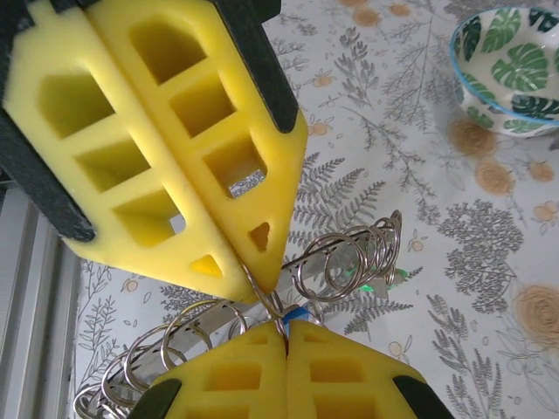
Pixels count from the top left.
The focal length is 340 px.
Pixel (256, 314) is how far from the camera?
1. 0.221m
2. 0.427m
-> 1
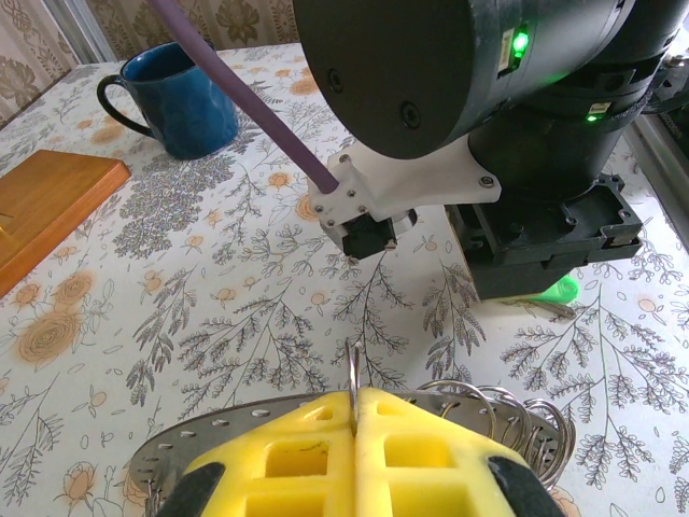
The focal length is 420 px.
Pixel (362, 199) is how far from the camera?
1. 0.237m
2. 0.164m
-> 2
